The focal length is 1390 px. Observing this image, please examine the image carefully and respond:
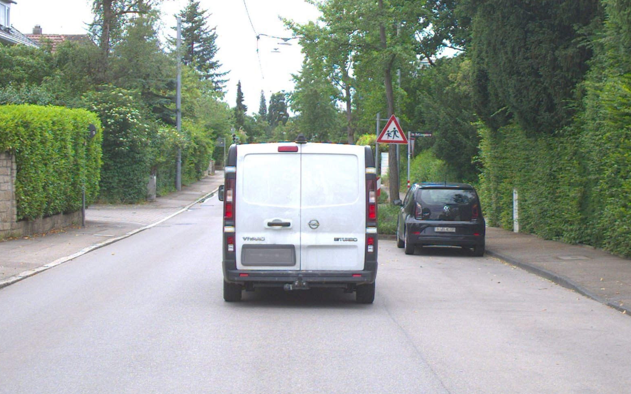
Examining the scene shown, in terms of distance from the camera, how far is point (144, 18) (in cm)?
6000

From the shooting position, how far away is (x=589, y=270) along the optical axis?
2171cm

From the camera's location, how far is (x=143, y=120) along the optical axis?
5418 cm

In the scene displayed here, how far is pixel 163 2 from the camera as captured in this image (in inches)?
2288

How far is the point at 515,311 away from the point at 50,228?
19.7 m

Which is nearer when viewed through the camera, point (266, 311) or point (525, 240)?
point (266, 311)

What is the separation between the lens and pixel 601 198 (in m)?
27.3

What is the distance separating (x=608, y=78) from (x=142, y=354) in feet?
54.3

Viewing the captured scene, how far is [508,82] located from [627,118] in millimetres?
7658

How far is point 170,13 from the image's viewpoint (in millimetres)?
60063

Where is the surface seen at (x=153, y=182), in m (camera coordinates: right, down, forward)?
(-6.61, -0.59, 56.75)

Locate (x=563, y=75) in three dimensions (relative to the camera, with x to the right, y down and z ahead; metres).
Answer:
(5.09, -2.48, 28.58)

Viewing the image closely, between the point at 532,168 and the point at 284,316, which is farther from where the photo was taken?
the point at 532,168

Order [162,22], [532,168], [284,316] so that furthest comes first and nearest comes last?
[162,22], [532,168], [284,316]

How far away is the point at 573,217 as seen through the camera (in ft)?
98.3

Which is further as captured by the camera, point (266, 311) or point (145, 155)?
point (145, 155)

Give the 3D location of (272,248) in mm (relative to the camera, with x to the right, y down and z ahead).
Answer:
(-491, 579, 15662)

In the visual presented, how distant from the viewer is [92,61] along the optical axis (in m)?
55.7

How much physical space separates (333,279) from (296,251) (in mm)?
519

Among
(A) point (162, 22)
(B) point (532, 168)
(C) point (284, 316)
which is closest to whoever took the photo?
(C) point (284, 316)

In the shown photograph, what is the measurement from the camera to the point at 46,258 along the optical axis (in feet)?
81.1

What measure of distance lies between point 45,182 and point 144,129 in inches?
919

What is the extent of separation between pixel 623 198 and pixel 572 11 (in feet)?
16.4
